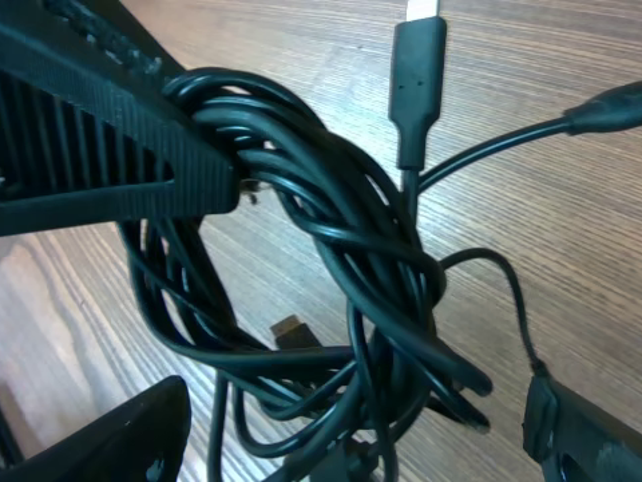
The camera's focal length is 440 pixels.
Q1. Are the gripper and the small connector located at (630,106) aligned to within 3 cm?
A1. No.

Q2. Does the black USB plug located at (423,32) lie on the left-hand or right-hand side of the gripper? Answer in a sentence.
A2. Measured against the claw, the black USB plug located at (423,32) lies right.

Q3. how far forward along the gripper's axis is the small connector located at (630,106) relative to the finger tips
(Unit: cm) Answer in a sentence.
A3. The gripper's remaining advance to be level with the small connector located at (630,106) is 3.1 cm.

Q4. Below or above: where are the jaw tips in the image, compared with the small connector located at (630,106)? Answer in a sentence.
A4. The jaw tips appear below the small connector located at (630,106) in the image.

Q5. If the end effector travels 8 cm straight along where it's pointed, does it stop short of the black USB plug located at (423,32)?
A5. No.

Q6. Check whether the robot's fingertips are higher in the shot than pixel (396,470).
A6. Yes.

